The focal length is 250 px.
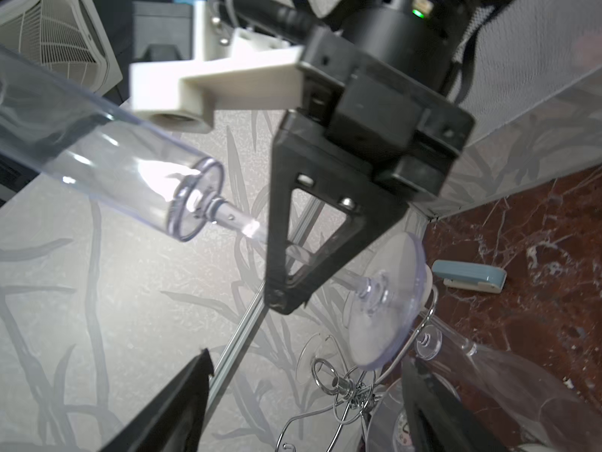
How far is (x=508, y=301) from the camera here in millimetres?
496

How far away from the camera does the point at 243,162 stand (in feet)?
2.46

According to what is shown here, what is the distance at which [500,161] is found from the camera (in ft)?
2.18

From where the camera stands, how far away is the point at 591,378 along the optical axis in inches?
13.50

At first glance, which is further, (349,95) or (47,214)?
(47,214)

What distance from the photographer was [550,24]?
0.39m

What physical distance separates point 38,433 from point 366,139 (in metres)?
0.75

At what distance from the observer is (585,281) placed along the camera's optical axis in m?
0.41

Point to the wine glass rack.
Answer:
[339,387]

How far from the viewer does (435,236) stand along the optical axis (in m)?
0.80

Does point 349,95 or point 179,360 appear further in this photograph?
point 179,360

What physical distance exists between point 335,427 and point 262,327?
0.31 meters

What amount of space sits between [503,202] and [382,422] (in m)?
0.68

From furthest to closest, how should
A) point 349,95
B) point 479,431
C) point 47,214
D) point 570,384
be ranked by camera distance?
point 47,214, point 570,384, point 349,95, point 479,431

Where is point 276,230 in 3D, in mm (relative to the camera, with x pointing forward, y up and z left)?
(116, -2, 11)

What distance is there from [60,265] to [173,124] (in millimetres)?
621

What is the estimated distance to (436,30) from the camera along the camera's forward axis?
106mm

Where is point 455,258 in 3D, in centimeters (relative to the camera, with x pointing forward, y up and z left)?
(67.9, -8.3, -41.9)
